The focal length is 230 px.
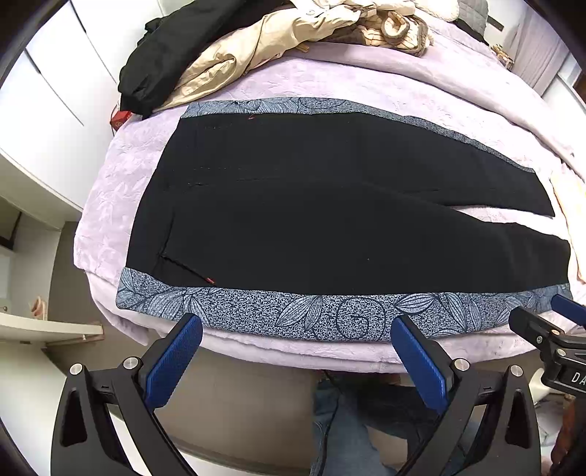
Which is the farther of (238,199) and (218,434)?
(218,434)

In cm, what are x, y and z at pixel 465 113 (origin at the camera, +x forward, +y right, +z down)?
(32.5, 38.4, -30.2)

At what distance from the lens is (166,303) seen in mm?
218

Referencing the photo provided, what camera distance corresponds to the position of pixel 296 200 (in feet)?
0.78

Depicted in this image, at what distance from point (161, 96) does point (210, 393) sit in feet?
3.15

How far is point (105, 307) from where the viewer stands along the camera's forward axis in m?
0.30

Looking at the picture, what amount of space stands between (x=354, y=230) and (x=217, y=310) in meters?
0.16

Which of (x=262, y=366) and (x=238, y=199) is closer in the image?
(x=238, y=199)

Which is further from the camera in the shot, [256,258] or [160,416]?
[160,416]

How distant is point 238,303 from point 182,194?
6.52 inches

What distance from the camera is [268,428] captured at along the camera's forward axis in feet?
2.21

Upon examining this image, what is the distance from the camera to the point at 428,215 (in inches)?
8.72

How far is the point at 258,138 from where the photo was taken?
0.991 ft

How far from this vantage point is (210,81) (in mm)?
318

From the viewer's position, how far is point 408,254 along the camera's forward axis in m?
0.22

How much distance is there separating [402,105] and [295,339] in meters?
0.43

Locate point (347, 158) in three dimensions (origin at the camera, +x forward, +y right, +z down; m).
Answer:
(0.283, 0.072, -0.122)

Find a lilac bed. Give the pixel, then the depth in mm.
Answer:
(366, 84), 348 mm
